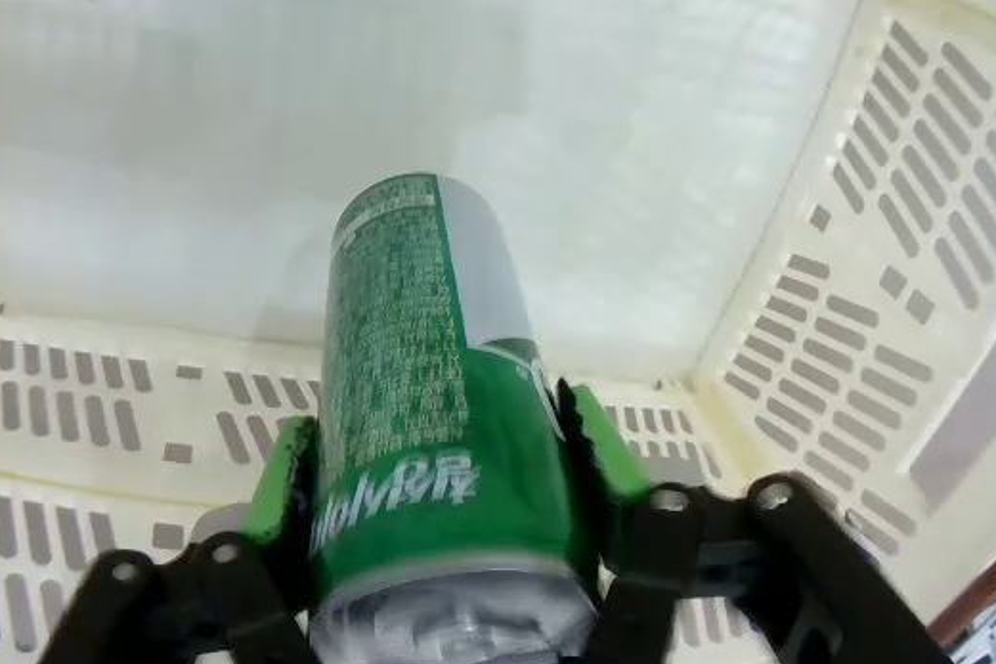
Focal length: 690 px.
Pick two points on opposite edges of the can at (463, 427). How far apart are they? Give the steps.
Physical span: about 4.6 cm
Endpoints: (322, 427), (557, 427)
Span in pixels = 557 - 322 = 235 px
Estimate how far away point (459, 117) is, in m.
0.258
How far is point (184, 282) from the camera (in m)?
0.273
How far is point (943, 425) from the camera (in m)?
0.197
